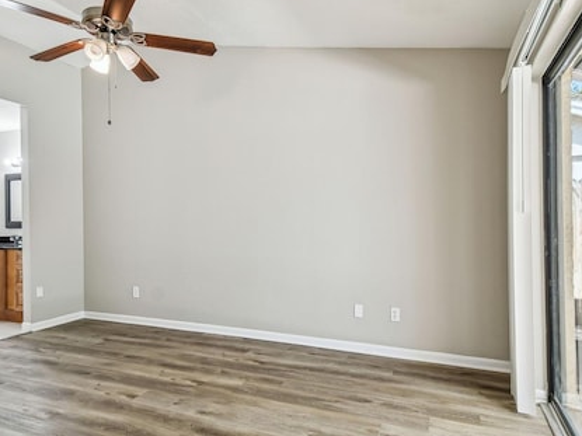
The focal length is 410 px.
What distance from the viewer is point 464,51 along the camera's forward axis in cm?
355

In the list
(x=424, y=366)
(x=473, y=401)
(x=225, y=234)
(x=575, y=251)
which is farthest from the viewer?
(x=225, y=234)

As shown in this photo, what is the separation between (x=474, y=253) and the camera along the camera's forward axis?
11.6 ft

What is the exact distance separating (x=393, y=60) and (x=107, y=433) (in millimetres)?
3535

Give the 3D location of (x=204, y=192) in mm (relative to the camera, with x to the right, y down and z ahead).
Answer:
(-930, -266, 4293)

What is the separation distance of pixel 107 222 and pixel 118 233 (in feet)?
0.68

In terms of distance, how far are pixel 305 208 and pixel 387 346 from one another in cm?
145

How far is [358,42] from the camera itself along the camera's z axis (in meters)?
3.63

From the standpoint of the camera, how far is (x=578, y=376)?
2.35 metres

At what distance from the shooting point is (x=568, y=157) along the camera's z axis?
242cm

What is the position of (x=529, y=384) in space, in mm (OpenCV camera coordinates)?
(1462, 1034, 2692)

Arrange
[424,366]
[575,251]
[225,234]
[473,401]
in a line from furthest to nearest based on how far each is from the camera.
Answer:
[225,234] > [424,366] > [473,401] > [575,251]

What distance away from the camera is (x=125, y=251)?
15.2 ft

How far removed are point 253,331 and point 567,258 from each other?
2.73 metres

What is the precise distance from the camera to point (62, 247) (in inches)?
180

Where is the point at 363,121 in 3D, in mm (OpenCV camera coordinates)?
(637, -868, 3779)

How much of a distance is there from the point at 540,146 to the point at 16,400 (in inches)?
151

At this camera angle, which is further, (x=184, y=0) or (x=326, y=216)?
(x=326, y=216)

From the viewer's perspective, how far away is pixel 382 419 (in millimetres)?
2588

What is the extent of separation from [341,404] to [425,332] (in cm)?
124

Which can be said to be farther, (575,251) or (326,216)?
(326,216)

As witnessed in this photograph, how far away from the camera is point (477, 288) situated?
355 cm

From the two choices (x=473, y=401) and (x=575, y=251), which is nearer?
(x=575, y=251)
